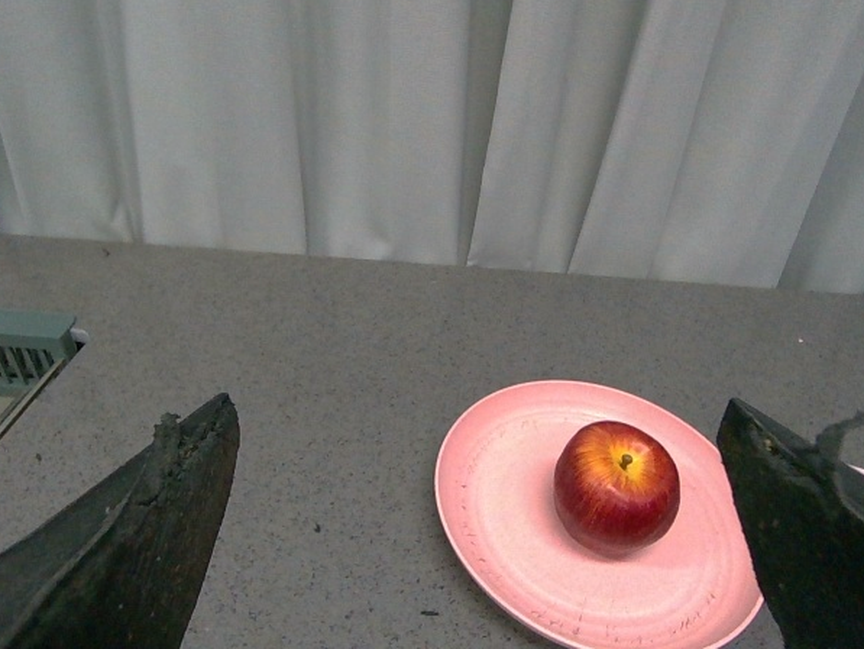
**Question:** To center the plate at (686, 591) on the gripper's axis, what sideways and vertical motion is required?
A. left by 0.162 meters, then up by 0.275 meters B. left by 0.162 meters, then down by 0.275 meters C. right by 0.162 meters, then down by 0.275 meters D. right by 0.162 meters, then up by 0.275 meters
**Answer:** C

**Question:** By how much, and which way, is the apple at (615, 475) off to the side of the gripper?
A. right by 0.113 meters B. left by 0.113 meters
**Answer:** A

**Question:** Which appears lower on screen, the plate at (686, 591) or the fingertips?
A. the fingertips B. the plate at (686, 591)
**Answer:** B

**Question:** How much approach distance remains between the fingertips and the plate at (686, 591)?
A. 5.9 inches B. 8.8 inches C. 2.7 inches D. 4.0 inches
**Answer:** A

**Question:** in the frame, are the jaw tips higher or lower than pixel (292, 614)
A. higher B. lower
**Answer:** A

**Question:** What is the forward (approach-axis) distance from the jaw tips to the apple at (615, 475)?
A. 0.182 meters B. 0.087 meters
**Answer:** A

